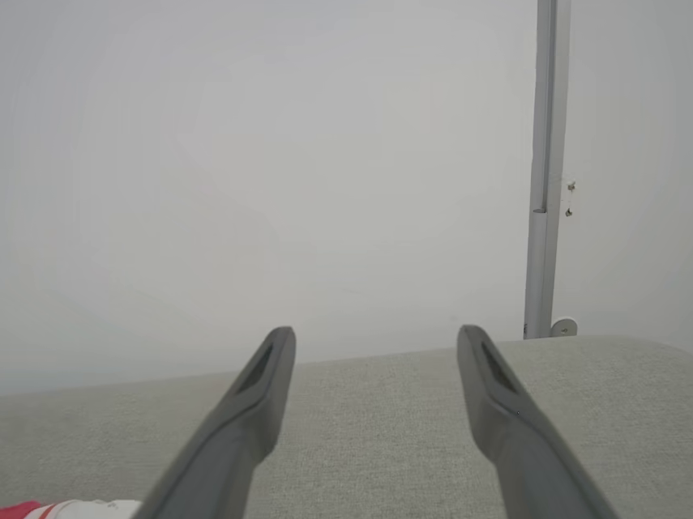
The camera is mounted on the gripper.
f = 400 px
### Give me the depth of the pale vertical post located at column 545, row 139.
50.0 cm

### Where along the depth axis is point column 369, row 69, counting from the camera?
46.8 cm

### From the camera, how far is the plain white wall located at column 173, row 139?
48.9 cm

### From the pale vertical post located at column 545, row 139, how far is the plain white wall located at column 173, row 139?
45.9 cm

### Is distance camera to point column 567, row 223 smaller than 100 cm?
yes

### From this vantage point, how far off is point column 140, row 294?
55.1 cm

